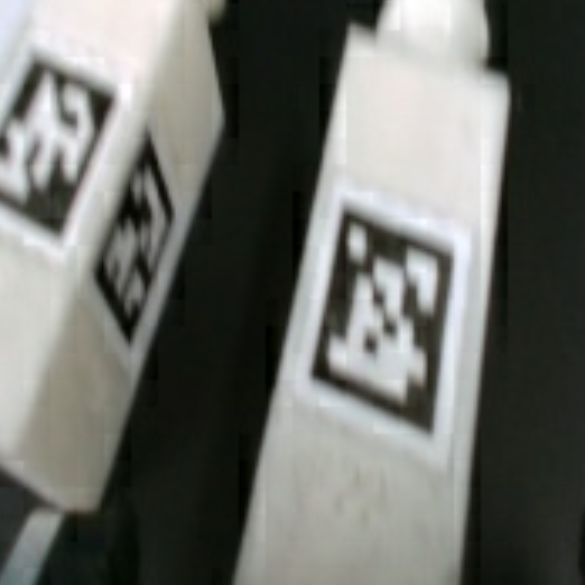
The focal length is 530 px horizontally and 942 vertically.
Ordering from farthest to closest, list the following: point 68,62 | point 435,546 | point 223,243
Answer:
point 223,243, point 68,62, point 435,546

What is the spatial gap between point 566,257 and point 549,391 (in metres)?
0.019

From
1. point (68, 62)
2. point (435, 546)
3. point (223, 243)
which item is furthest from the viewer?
point (223, 243)

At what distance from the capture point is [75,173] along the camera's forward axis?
0.095m

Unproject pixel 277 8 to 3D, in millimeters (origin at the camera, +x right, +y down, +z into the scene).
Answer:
(-4, -43, 142)

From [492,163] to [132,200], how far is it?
65 mm

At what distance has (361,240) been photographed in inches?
3.46

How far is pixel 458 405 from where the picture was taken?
0.079m

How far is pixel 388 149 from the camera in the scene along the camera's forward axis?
0.302 ft

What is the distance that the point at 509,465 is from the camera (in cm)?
10.6

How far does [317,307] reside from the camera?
85 mm

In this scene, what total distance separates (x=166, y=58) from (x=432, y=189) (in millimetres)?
52

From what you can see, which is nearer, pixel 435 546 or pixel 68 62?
pixel 435 546

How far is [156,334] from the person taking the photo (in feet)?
0.390

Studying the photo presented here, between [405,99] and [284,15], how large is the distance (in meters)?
0.056

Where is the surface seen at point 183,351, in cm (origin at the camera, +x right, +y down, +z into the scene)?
(-2.4, 0.7, 11.7)

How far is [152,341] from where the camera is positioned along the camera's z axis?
0.388 ft

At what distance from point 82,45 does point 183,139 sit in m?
0.022

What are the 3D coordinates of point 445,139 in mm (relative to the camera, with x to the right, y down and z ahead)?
(27, -15, 92)

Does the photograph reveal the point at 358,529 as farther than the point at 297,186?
No

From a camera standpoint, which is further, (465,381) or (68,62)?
(68,62)

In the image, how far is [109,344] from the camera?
0.102 m
